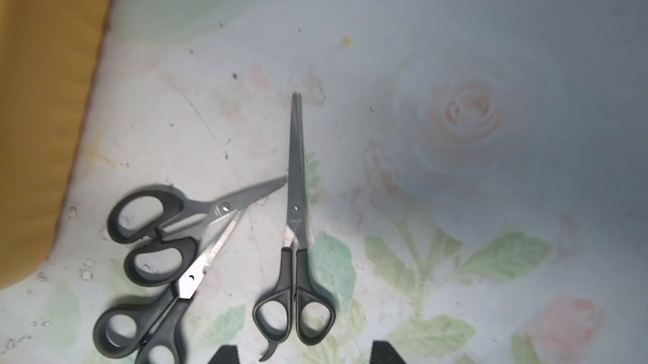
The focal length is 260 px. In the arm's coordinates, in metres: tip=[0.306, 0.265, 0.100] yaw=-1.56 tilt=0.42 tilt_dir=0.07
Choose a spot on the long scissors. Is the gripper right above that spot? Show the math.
Long scissors: at (186, 217)
Spot straight below the gripper: (302, 278)
Gap right in the image ≈ -0.081 m
Gap up in the image ≈ 0.038 m
Image right, in the arm's axes = (cos(yaw), sin(yaw)) = (cos(-1.56), sin(-1.56)) = (0.011, -1.000)
Image up, in the arm's axes = (-sin(yaw), cos(yaw)) = (1.000, 0.011)
Move = gap right × image right + gap up × image up = -0.081 × (0.011, -1.000) + 0.038 × (1.000, 0.011) = (0.037, 0.081) m
Target = tip + move = (0.306, 0.265) + (0.037, 0.081) = (0.343, 0.346) m
Distance to move = √(0.037² + 0.081²) = 0.089 m
Lined up (within 0.02 m)? 0.089 ≥ 0.02, so no
